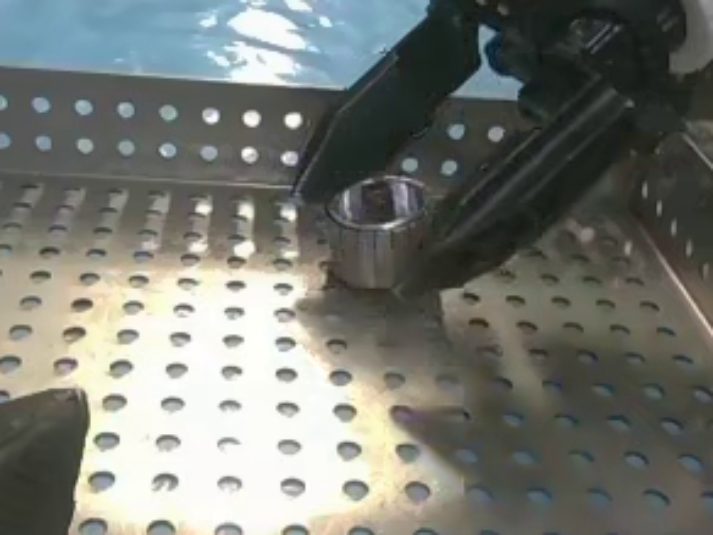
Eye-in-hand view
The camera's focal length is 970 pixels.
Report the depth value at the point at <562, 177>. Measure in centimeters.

25.4 centimeters

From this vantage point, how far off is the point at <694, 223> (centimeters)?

32.1 centimeters

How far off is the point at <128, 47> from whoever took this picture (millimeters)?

457 millimeters

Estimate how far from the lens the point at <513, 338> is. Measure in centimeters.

28.6 centimeters

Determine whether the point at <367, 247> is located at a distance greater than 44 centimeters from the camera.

no

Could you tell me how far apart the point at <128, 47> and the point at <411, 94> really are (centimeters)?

19.3 centimeters

